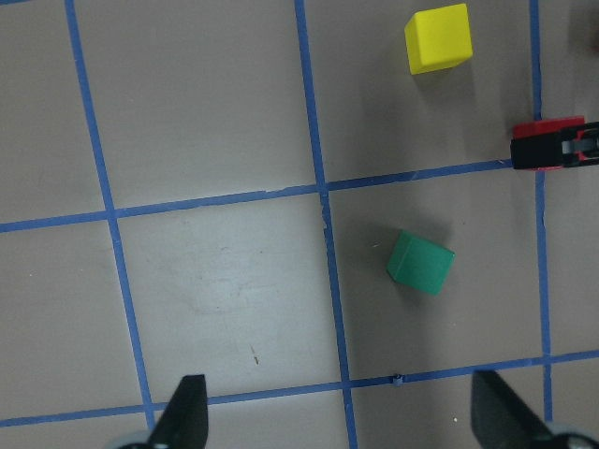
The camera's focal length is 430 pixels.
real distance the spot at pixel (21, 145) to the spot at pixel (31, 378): 11 inches
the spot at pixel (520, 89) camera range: 18 inches
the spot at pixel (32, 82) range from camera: 18 inches
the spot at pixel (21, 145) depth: 19 inches
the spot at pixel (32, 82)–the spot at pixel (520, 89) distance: 21 inches
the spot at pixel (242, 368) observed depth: 20 inches
